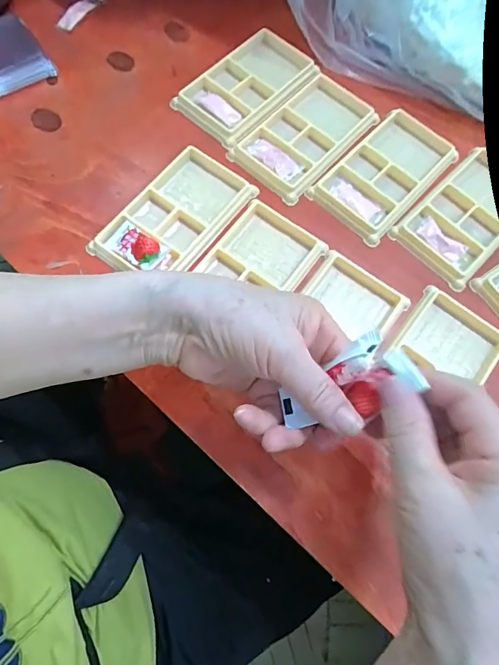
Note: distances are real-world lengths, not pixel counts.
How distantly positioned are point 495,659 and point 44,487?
0.964ft

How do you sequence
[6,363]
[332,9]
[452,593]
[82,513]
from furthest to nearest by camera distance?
1. [332,9]
2. [82,513]
3. [6,363]
4. [452,593]

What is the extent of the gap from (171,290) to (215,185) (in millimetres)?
195

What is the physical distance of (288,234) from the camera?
0.372 metres

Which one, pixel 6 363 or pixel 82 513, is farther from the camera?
pixel 82 513

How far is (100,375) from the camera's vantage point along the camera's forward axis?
0.260 m

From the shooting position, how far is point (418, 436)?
206mm

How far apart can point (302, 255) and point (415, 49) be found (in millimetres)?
250

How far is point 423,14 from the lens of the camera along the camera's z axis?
0.393 metres

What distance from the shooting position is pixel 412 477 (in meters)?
0.198

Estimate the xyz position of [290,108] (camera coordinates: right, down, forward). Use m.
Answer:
(0.040, -0.220, 0.419)

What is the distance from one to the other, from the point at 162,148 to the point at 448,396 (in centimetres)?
32.9

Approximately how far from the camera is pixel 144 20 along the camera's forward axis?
451 millimetres

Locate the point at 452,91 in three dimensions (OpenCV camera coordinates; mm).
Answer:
(197, -234, 414)

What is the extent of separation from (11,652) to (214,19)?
588mm

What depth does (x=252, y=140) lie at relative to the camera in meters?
0.399

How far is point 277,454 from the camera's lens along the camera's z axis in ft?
1.045

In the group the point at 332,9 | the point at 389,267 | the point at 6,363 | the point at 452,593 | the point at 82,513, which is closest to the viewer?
the point at 452,593

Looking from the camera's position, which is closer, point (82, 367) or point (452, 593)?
point (452, 593)

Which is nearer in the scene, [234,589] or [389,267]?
[389,267]

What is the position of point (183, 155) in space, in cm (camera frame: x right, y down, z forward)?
(-6.0, -16.0, 38.6)

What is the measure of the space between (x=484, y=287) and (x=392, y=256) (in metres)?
0.081

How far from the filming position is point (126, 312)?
238 mm
